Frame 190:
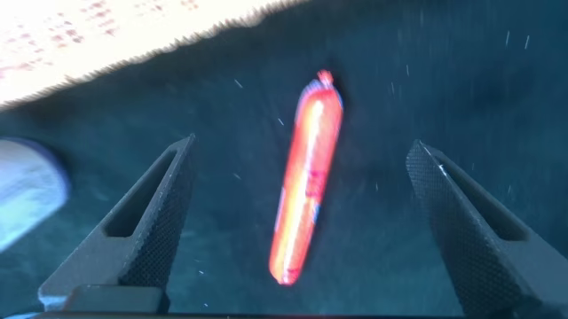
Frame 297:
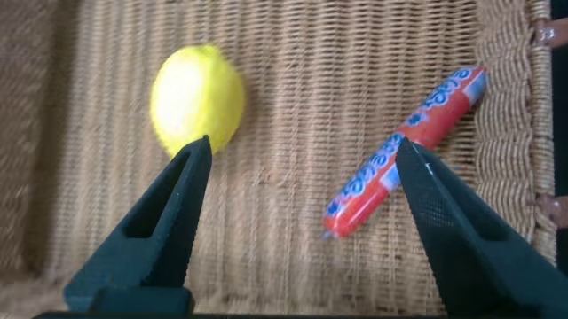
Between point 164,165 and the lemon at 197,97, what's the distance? 3.4 inches
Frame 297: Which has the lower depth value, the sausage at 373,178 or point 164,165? the sausage at 373,178
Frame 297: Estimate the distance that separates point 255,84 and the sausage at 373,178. 5.1 inches
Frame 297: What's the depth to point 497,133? 8.2 inches
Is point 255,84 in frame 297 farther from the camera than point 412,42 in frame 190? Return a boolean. true
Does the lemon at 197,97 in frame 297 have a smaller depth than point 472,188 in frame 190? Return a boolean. false
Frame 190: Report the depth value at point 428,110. 7.8 inches
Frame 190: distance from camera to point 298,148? 7.6 inches
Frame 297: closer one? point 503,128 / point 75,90 point 503,128
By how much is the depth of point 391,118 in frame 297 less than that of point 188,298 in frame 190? 1.4 inches
